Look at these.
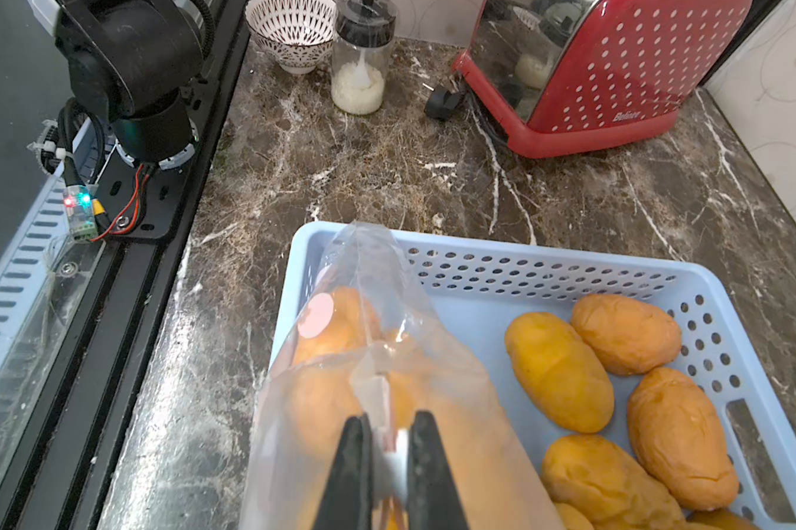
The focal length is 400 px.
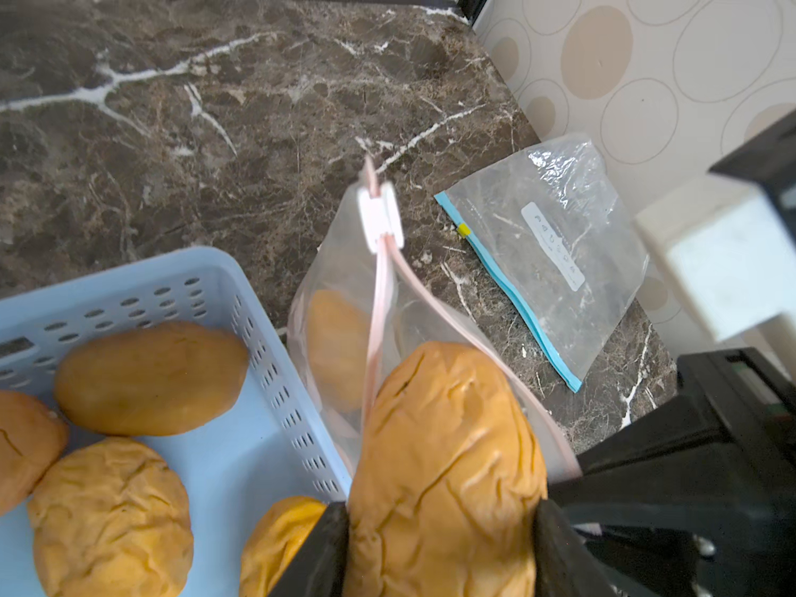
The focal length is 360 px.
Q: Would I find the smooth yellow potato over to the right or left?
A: Left
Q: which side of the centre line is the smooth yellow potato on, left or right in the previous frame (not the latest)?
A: Right
